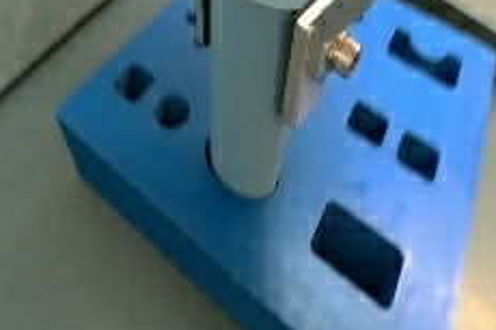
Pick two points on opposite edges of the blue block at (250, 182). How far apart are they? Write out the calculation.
Physical span ≈ 24.2 cm
Edge pixels: (74, 154), (470, 219)
Apparent span = √((470 − 74)² + (219 − 154)²) = 401 px
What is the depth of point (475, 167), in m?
0.21
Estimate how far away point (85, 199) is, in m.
0.24
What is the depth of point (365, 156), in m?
0.20
